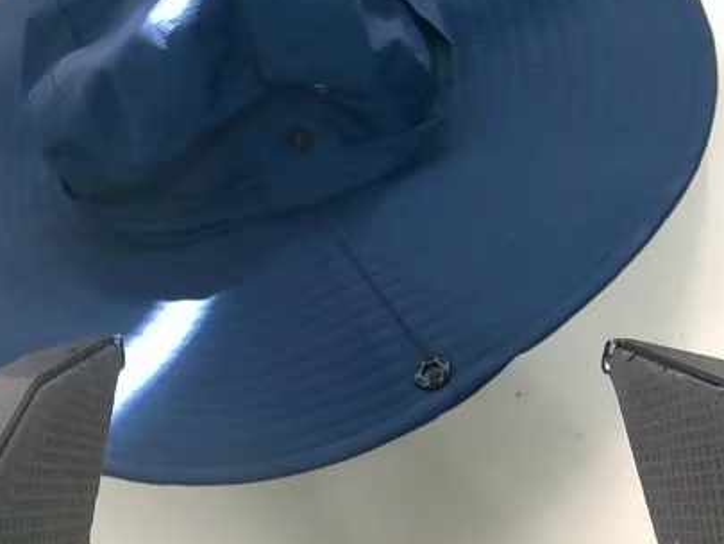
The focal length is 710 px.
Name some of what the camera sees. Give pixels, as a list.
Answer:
- ribbed-brim navy cap (301,179)

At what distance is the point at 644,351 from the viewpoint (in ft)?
0.32

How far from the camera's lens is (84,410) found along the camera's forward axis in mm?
83

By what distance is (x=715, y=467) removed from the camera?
0.265 feet

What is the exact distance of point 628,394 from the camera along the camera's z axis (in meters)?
0.10

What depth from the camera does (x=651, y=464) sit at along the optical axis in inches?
3.76

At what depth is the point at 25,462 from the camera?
6.6 cm
